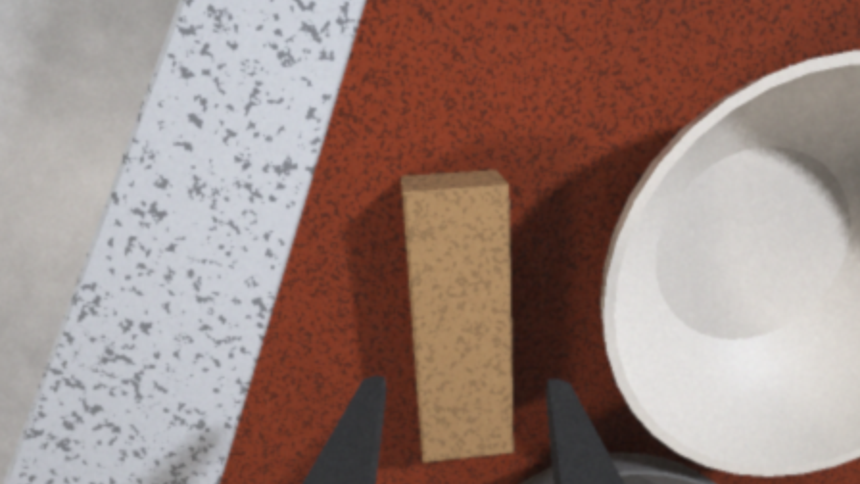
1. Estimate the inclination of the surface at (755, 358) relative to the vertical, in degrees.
56
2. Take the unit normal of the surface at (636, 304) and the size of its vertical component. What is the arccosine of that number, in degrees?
41
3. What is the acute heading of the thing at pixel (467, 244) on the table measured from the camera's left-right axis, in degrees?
87
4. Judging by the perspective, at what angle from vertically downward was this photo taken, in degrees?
19
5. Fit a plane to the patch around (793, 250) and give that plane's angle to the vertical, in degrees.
90
